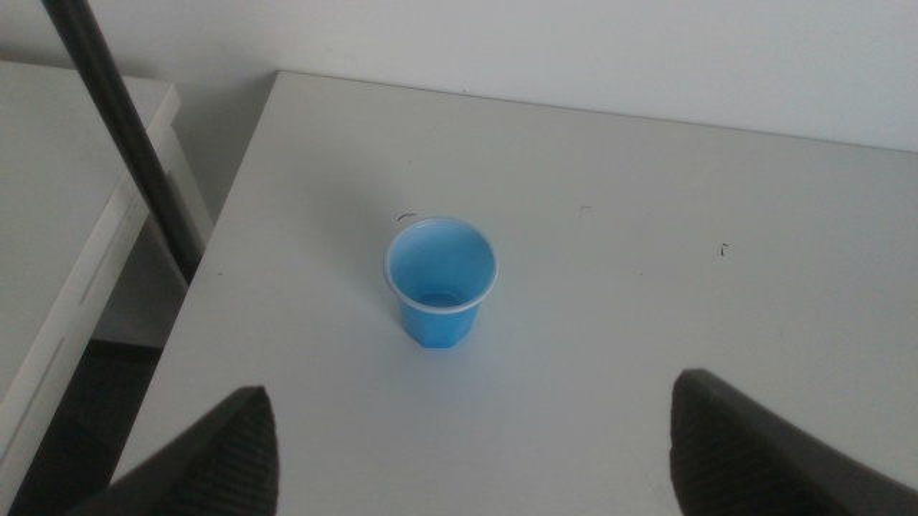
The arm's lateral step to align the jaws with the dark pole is 7.7 in left.
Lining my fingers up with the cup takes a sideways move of 0.6 in left.
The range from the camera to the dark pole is 14.0 in.
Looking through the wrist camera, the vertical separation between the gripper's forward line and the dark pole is 1.3 in up.
